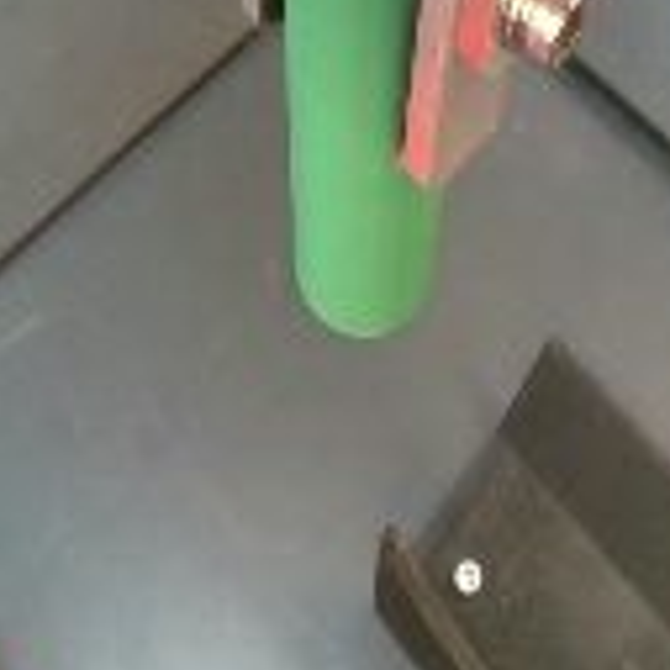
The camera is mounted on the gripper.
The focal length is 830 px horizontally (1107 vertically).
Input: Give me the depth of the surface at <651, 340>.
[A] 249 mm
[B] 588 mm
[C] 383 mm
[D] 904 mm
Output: [C] 383 mm
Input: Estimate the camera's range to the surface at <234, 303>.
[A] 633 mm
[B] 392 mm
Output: [B] 392 mm
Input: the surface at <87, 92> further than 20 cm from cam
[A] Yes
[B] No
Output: [A] Yes
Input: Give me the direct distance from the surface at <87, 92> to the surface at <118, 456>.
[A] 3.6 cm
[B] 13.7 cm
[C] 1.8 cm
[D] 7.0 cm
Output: [B] 13.7 cm
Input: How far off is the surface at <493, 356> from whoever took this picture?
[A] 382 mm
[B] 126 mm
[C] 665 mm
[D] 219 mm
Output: [A] 382 mm
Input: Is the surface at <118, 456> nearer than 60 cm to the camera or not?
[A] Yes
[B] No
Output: [A] Yes
